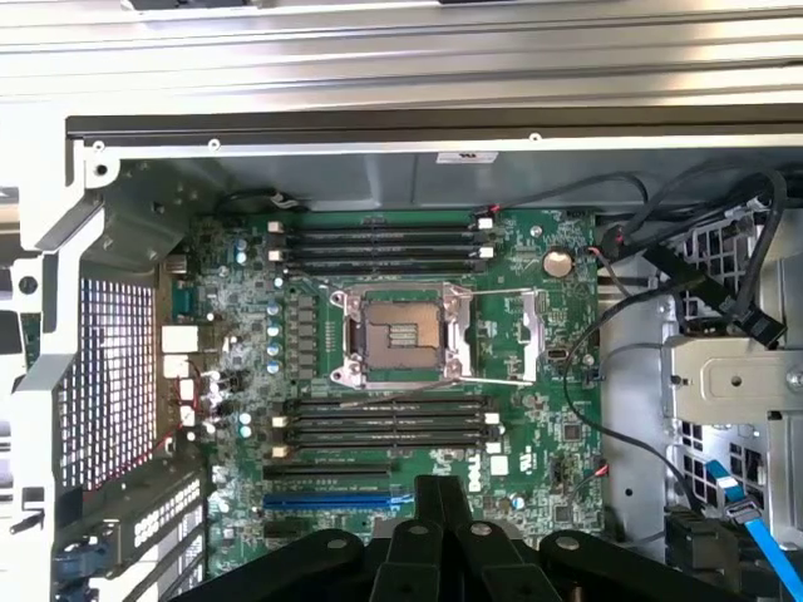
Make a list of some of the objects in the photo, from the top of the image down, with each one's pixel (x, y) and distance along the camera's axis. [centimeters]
- black cable: [627, 177]; 26.6 cm
- black cable: [274, 197]; 32.7 cm
- black RAM slot: [378, 232]; 35.9 cm
- black RAM slot: [314, 246]; 35.8 cm
- black RAM slot: [323, 253]; 35.8 cm
- black RAM slot: [468, 266]; 35.8 cm
- black cable: [748, 285]; 27.9 cm
- green motherboard: [368, 354]; 35.5 cm
- black RAM slot: [417, 400]; 35.4 cm
- black RAM slot: [305, 411]; 35.5 cm
- black RAM slot: [305, 425]; 35.4 cm
- black RAM slot: [467, 438]; 35.2 cm
- black RAM slot: [350, 470]; 35.0 cm
- blue PCIe slot: [373, 499]; 34.5 cm

